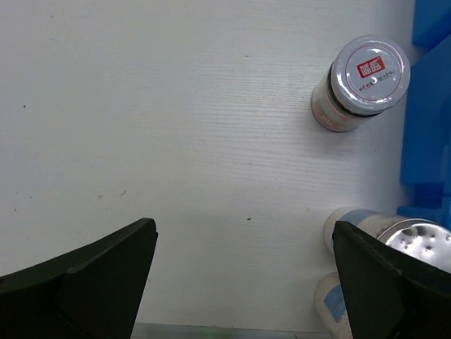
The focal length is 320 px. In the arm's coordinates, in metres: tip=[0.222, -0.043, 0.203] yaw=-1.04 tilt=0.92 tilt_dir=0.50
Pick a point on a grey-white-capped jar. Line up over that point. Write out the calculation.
Grey-white-capped jar: pixel (368, 78)
Going straight down, the gripper lands at: (241, 212)
Offset right in the picture ≈ 0.099 m
Offset up in the picture ≈ 0.109 m
Picture right, in the arm's axes = (cos(yaw), sin(yaw)) = (cos(-1.04), sin(-1.04)) = (0.506, -0.862)
Picture up, in the arm's axes = (-sin(yaw), cos(yaw)) = (0.862, 0.506)
Move = offset right * picture right + offset up * picture up = 0.099 * (0.506, -0.862) + 0.109 * (0.862, 0.506) = (0.144, -0.030) m
New position = tip + move = (0.222, -0.043) + (0.144, -0.030) = (0.366, -0.073) m
Length of the move = sqrt(0.144^2 + (-0.030)^2) = 0.147 m
Lined up before moving (within 0.02 m)? 0.147 >= 0.02, so no
